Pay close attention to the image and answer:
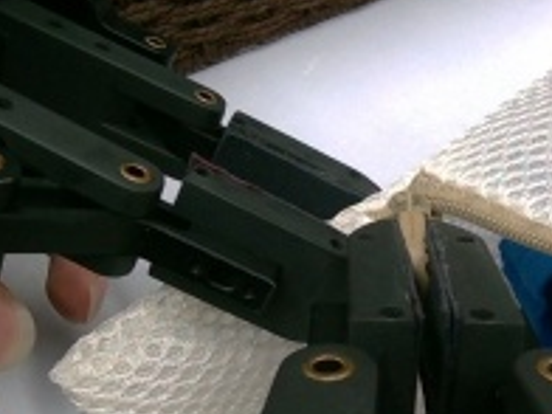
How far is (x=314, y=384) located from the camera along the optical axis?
67 millimetres

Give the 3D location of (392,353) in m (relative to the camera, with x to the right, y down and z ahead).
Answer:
(0.015, 0.019, 0.075)

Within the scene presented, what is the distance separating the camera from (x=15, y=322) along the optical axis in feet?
0.454

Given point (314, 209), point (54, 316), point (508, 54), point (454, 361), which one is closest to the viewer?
point (454, 361)

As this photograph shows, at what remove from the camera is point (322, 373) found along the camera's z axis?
0.228 ft

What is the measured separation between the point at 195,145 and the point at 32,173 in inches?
1.85

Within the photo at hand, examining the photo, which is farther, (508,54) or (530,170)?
(508,54)

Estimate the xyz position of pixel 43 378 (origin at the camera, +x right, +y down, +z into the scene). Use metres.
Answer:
(-0.065, 0.049, 0.180)

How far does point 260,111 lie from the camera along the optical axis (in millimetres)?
253

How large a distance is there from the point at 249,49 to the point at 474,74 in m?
0.101

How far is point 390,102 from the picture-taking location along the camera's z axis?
0.810 feet

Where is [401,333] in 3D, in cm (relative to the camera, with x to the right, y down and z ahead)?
(1.6, 1.6, 7.5)

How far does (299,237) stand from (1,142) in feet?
0.192

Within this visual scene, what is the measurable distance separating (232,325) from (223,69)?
0.171 m

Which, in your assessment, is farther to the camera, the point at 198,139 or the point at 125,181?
the point at 198,139

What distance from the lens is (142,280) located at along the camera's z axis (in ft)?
0.657

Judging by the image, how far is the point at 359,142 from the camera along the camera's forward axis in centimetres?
23.3

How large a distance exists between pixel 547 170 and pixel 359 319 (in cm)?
4.9

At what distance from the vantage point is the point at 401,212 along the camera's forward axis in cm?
12.0

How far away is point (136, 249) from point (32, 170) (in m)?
0.024

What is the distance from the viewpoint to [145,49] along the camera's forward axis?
0.546 ft

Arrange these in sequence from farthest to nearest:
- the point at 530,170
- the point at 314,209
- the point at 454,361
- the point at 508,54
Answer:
1. the point at 508,54
2. the point at 314,209
3. the point at 530,170
4. the point at 454,361

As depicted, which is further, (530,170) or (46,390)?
(46,390)
